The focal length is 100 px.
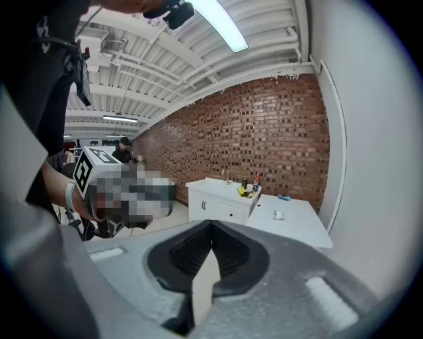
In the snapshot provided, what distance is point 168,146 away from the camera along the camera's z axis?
2.664 metres

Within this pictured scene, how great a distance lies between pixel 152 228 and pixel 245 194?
5.365 feet

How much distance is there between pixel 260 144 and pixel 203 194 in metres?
1.047

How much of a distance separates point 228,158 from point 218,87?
4.466ft

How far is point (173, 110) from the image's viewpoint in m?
2.495

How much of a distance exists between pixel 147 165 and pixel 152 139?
1.212m

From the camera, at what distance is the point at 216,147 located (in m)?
1.723

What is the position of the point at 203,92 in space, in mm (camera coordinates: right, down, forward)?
(-190, -1557, 1730)

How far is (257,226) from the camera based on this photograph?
583 mm

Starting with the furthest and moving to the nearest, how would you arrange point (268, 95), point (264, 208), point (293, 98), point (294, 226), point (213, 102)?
point (213, 102), point (268, 95), point (293, 98), point (264, 208), point (294, 226)

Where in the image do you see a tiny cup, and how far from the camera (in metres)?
(279, 215), 0.599 metres

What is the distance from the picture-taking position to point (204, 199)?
134.5cm

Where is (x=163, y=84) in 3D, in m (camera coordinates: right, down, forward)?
(-1.139, -1.994, 1.795)

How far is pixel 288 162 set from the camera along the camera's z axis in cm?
109.2

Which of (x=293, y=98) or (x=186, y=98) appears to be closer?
(x=293, y=98)

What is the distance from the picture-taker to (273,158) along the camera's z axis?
3.935ft

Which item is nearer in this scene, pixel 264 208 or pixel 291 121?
pixel 264 208

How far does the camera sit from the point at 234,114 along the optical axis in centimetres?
147.9
